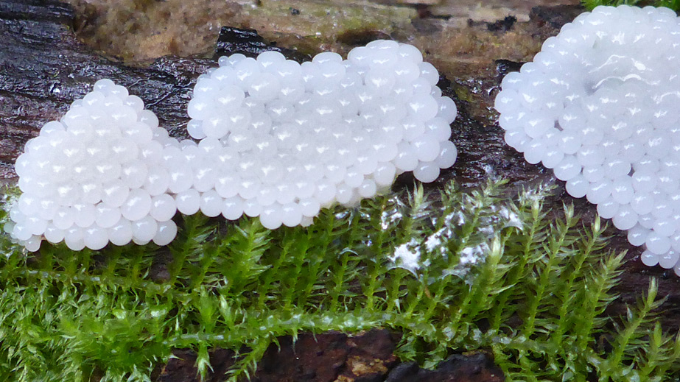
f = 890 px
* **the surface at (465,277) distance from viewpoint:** 1.3 inches.
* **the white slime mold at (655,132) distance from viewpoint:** 1.3 inches.
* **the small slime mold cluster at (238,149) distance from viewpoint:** 1.3 inches.
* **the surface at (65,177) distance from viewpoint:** 1.2 inches.
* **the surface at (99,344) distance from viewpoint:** 1.2 inches.
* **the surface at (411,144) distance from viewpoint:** 1.3 inches.
